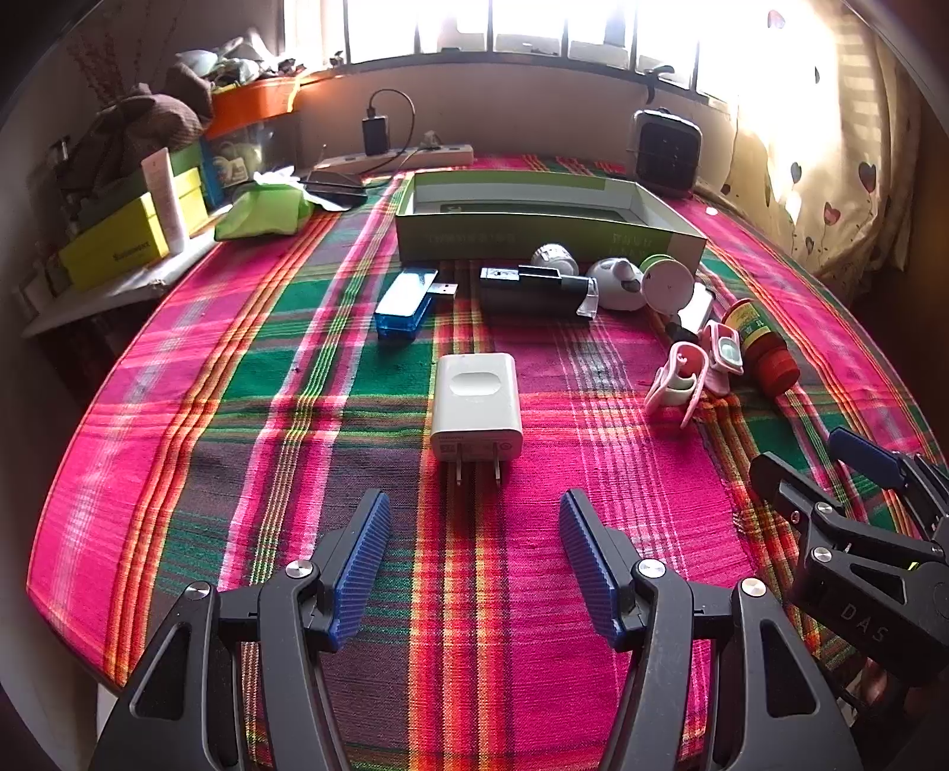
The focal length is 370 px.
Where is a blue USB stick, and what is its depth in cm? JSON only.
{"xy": [405, 304], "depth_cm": 18.2}
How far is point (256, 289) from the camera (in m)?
0.234
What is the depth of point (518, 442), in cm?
12.7
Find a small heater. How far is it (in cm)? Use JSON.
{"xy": [668, 152], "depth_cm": 38.6}
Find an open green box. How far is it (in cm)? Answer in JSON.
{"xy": [546, 217], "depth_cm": 22.0}
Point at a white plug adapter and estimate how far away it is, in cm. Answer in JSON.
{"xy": [476, 408], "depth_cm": 12.9}
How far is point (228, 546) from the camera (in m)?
0.109
